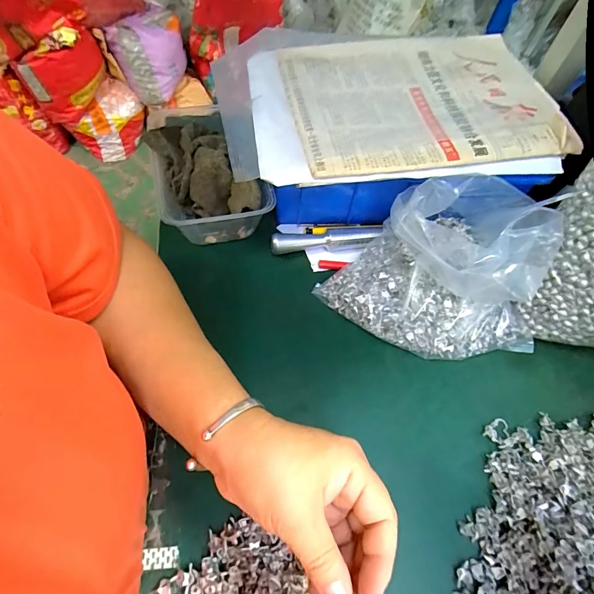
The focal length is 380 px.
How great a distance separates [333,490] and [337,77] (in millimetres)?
383

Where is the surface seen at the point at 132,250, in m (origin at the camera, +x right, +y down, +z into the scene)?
(-0.117, -0.033, 0.269)

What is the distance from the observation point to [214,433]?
214 mm

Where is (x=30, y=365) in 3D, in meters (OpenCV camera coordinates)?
(-0.110, 0.028, 0.156)

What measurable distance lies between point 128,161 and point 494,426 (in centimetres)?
152.9

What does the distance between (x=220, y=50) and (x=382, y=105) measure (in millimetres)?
1307

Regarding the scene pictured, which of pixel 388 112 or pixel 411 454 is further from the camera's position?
pixel 388 112

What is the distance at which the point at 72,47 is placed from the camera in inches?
49.77

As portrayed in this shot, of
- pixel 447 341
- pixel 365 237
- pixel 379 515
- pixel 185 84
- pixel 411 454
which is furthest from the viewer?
pixel 185 84

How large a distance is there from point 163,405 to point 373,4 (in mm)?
1385

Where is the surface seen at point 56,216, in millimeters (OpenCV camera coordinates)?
(-116, -39, 182)

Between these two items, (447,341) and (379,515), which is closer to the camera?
(379,515)

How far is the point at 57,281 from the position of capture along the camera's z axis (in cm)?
19.4

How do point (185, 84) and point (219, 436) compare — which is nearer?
point (219, 436)

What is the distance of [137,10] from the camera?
1549mm

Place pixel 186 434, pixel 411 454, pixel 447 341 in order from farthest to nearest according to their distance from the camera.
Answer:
pixel 447 341
pixel 411 454
pixel 186 434

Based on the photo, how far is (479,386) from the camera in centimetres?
35.6

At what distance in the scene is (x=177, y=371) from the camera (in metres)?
0.230

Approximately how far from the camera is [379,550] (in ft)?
0.642

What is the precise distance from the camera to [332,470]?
206mm

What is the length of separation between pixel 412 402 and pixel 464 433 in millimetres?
50

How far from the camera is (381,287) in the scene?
1.195 feet

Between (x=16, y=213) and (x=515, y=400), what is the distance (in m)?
0.398
